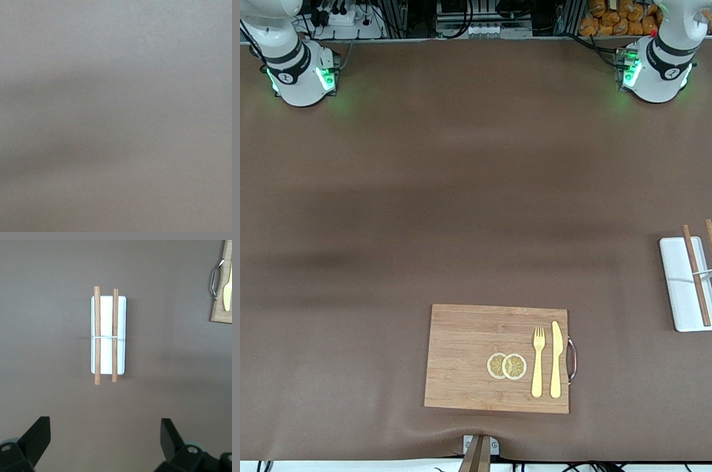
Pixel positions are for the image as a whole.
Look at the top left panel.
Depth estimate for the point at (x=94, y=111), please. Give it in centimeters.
53.7 centimeters
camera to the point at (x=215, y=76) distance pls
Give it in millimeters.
531 millimeters
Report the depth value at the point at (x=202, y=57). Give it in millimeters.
526 millimeters
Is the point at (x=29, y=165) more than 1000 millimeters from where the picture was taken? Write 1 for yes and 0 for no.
0
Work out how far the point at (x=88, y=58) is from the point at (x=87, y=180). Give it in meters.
0.182 meters
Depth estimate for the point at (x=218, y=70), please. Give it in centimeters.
52.9 centimeters
